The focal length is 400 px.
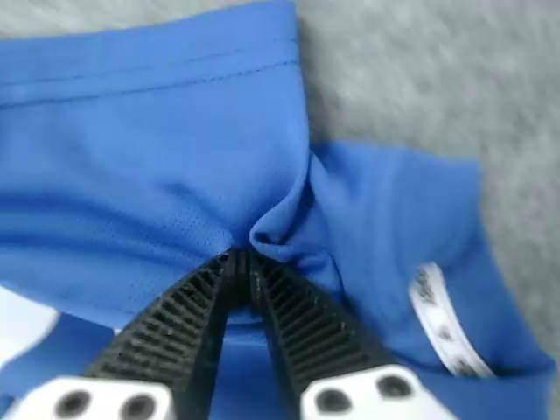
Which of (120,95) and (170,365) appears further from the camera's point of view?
(120,95)

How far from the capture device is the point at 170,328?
9.4cm

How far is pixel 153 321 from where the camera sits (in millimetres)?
95

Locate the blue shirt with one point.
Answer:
(157, 157)

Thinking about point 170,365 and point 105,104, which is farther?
point 105,104

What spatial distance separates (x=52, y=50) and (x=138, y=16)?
1.12 inches

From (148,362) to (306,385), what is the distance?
0.112 feet

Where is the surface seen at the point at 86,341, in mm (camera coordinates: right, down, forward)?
(-66, 47, 139)

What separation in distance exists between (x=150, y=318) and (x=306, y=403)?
43mm

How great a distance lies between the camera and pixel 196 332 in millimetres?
93

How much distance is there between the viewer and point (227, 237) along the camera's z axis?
129 millimetres

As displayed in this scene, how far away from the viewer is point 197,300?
10.4 centimetres

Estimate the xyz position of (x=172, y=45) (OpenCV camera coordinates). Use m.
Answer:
(-0.031, -0.049, 0.122)

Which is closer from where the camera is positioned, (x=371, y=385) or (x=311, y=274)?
(x=371, y=385)

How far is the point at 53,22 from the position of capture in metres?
0.131

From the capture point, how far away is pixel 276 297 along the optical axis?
0.361ft

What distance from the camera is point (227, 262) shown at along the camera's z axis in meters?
0.121

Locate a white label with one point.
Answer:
(446, 324)
